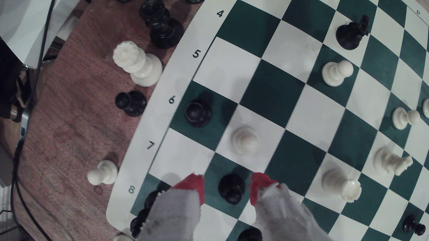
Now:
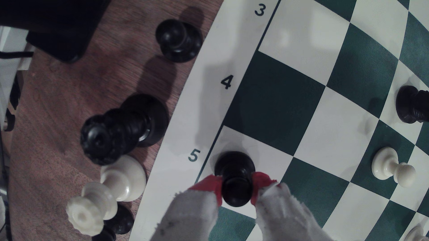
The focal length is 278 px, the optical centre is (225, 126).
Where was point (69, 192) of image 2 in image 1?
[99, 87]
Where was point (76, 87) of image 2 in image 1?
[124, 16]
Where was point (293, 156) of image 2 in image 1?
[261, 58]
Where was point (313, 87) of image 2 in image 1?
[273, 18]
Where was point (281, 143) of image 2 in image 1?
[253, 49]
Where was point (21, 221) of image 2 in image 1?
[40, 128]
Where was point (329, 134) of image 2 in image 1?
[286, 46]
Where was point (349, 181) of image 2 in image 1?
[305, 82]
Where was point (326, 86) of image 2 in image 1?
[282, 18]
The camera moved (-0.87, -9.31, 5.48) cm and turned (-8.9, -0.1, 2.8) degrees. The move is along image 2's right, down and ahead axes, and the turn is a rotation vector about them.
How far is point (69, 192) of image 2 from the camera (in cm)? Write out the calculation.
In image 1: (99, 87)
Lens distortion: too large to triangulate
Depth by eye ≈ 13.1 cm
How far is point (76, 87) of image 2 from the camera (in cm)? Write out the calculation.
In image 1: (124, 16)
Lens distortion: too large to triangulate
Depth by eye ≈ 12.1 cm
